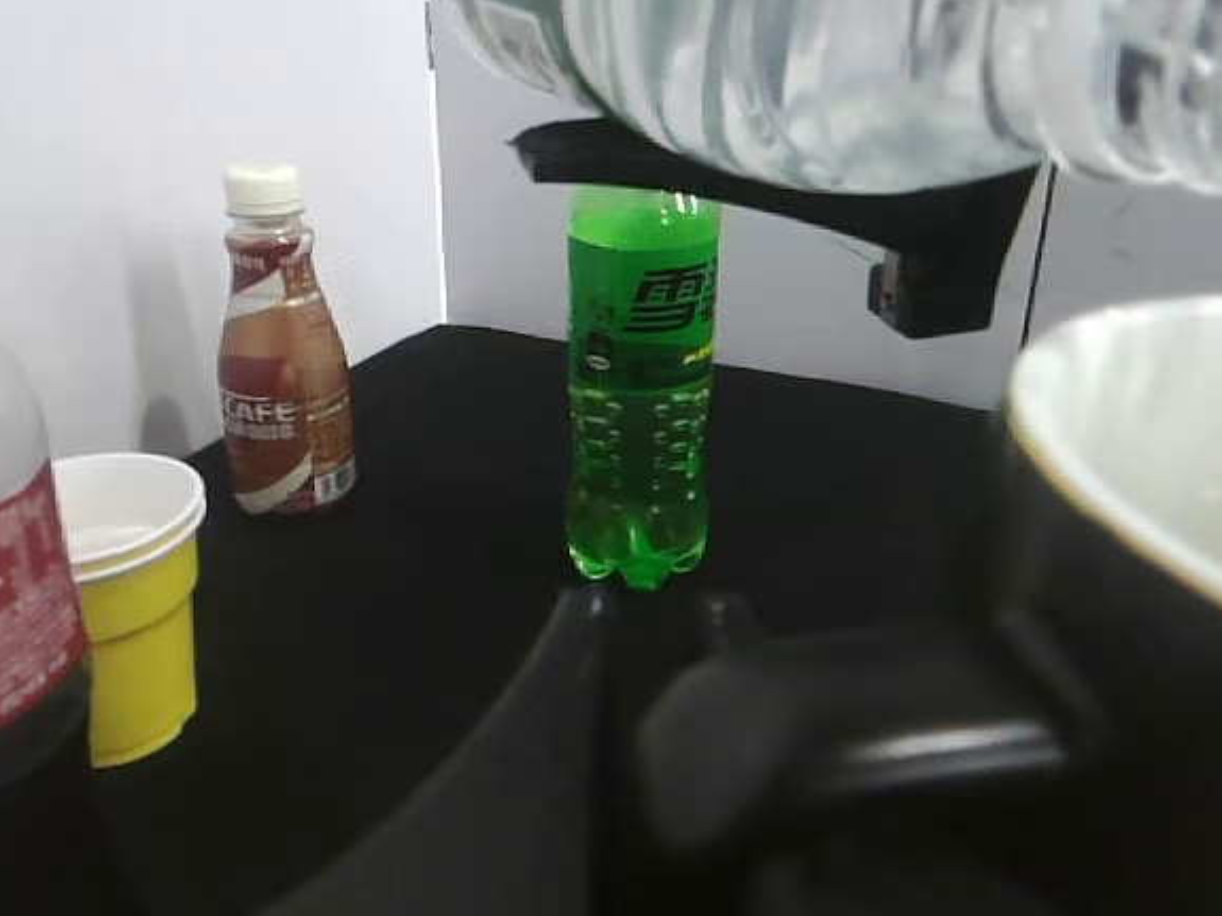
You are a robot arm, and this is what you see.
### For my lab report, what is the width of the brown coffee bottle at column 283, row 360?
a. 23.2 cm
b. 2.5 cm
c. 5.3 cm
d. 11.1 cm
c

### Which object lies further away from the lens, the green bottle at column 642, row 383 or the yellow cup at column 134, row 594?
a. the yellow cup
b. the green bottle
b

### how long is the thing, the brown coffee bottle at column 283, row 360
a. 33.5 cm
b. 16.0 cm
b

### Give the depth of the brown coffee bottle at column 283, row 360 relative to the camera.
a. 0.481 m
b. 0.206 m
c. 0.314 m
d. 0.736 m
a

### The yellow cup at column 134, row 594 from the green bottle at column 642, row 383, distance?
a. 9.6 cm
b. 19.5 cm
b

